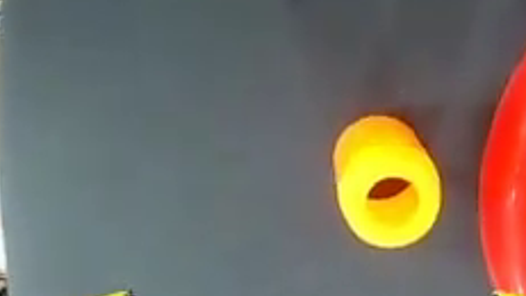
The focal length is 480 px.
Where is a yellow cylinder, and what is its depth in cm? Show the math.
Location: (397, 158)
Edges: (338, 187), (438, 175)
Span in pixels = √((438 − 338)² + (187 − 175)²) = 101 px
Actual span ≈ 2.6 cm
Distance = focal length × actual span ÷ span in pixels = 480 × 2.6 ÷ 101 = 12.4 cm
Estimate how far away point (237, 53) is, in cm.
17.3
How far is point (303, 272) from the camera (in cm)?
18.4
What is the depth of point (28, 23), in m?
0.176
